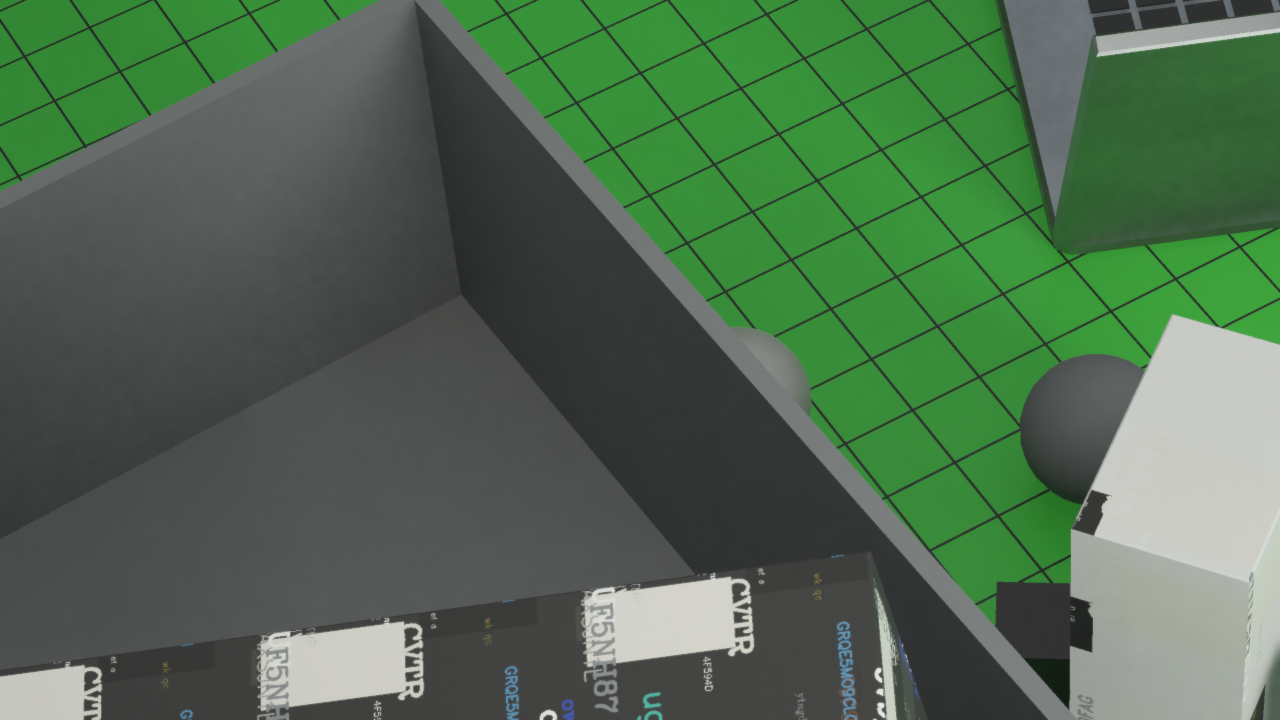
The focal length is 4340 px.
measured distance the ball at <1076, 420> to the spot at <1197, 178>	0.12 m
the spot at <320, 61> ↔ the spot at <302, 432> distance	0.17 m
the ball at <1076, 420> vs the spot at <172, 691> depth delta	0.33 m
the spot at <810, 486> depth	1.46 m
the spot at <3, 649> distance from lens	1.62 m
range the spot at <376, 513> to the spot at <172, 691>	0.39 m
